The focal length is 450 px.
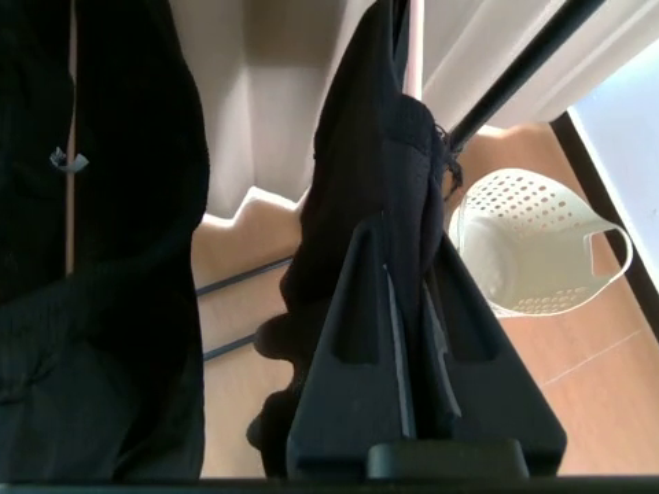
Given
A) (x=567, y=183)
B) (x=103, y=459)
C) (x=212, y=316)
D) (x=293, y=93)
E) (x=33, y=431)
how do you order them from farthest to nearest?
(x=567, y=183) > (x=212, y=316) > (x=293, y=93) > (x=103, y=459) > (x=33, y=431)

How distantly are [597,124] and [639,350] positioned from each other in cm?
76.6

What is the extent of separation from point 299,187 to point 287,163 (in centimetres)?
16.5

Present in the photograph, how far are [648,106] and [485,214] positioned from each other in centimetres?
57.3

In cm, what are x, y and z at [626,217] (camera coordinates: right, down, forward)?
(99.0, -9.9, 140.6)

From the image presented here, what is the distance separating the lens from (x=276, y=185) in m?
1.242

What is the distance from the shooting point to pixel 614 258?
1.208 metres

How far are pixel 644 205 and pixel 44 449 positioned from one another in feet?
5.309

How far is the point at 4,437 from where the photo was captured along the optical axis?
16.7 centimetres

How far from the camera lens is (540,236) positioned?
1270mm

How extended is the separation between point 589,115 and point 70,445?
5.508 ft

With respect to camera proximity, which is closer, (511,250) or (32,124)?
(32,124)

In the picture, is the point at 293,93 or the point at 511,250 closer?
the point at 293,93

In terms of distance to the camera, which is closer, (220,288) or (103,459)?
(103,459)

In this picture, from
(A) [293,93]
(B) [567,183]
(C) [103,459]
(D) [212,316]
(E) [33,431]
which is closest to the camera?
(E) [33,431]

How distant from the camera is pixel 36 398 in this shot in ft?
0.580

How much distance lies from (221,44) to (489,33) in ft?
1.453

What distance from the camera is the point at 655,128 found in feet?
4.077

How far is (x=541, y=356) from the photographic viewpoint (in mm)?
1329

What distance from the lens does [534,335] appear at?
1.345 metres

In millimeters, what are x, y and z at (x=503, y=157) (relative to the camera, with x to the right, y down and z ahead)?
(603, -313, 1506)

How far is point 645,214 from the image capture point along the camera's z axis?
1.340 m

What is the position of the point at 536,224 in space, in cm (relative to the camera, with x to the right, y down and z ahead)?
(59.9, -6.6, 124.9)
